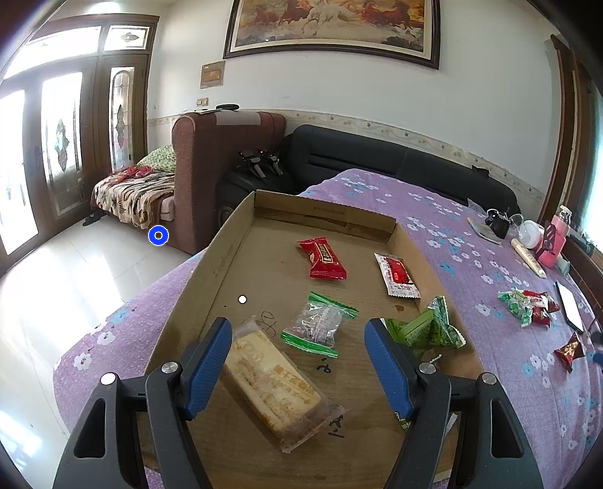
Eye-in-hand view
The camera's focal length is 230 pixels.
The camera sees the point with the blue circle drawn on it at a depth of 56.3 inches.
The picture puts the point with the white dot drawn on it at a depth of 7.2 inches.
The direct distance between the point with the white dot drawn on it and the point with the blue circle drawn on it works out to 62.4 inches.
